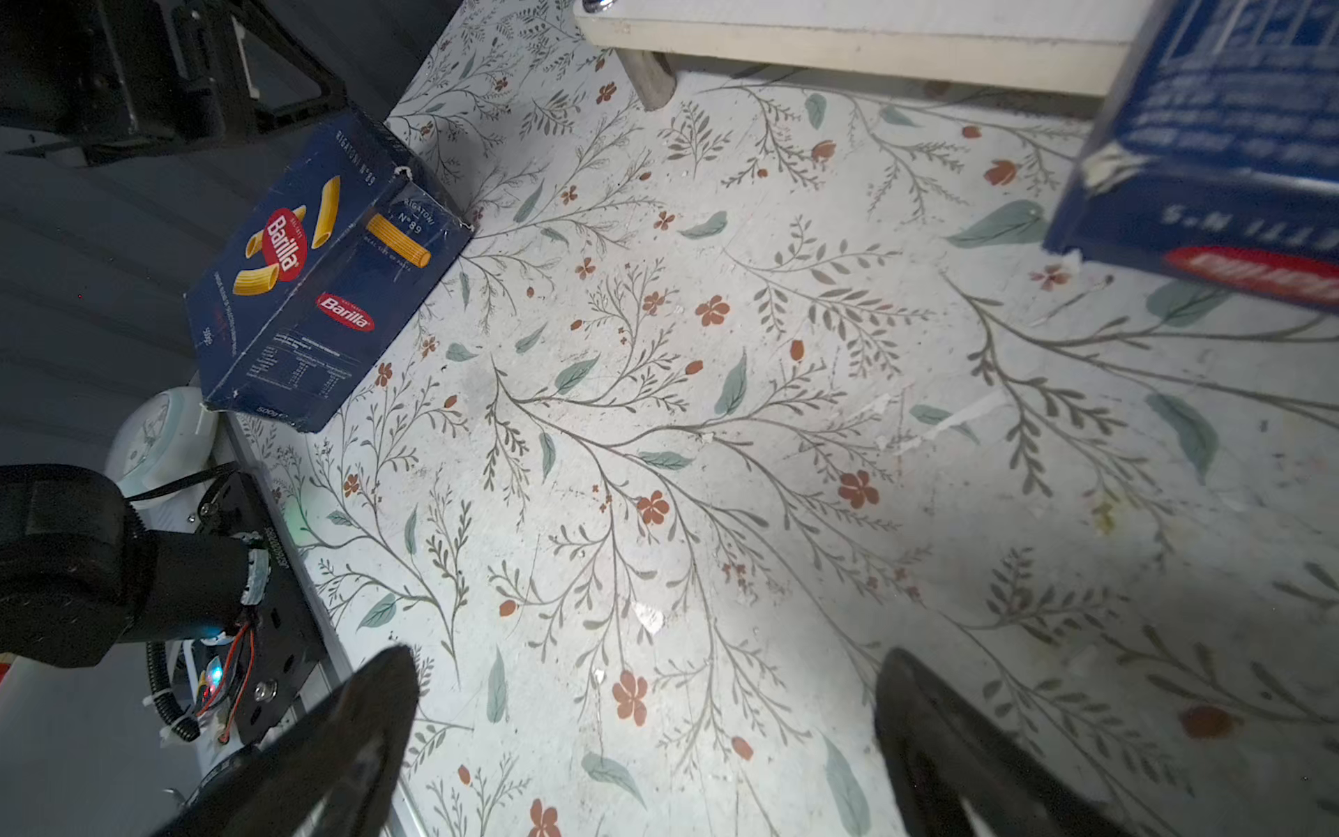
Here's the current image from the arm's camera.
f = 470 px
The box near (356, 234) is approximately 20.0 cm in width.
Measured from the camera, the box near (356, 234) is 29.8 cm away.
